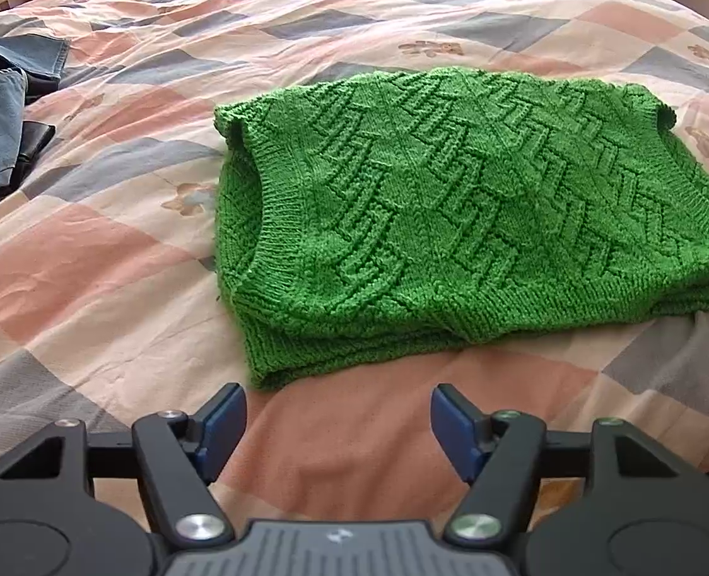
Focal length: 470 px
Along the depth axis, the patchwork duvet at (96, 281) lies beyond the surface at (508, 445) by 209 mm.
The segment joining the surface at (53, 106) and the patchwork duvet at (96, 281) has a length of 480 mm.
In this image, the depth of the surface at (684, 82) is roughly 475 mm.
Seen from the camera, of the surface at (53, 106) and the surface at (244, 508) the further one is the surface at (53, 106).
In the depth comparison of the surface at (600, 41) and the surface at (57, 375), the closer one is the surface at (57, 375).
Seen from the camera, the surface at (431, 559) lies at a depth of 54 mm.
